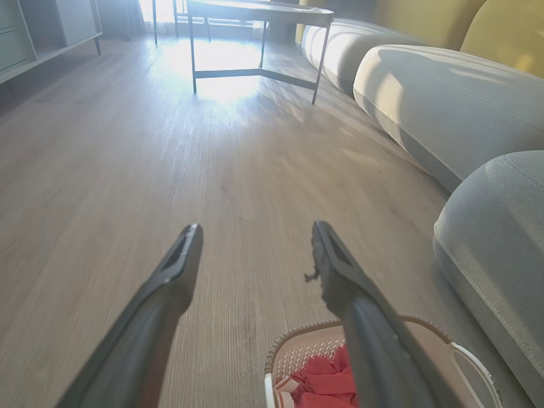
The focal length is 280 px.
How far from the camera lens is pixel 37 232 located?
2.304 feet

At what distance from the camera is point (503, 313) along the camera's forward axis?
1.638ft

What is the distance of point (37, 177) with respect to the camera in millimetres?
873

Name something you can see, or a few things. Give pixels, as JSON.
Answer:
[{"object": "metal-legged table", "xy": [254, 8]}]

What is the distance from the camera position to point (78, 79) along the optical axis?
5.231 feet

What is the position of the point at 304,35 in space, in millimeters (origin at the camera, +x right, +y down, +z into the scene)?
(291, -1519, 2426)

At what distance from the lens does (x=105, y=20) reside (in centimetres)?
254.1

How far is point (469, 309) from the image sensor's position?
1.963ft

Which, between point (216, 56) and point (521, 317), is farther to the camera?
point (216, 56)

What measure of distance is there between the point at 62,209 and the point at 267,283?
0.630m

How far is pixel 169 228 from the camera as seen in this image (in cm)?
75.6

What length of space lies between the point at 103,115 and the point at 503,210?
1497mm

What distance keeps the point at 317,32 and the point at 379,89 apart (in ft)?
3.841

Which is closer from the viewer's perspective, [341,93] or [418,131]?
[418,131]

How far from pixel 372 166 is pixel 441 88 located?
36.4 centimetres

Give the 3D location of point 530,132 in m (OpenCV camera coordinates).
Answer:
(0.672, -0.185, 0.707)

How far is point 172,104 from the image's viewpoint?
55.82 inches
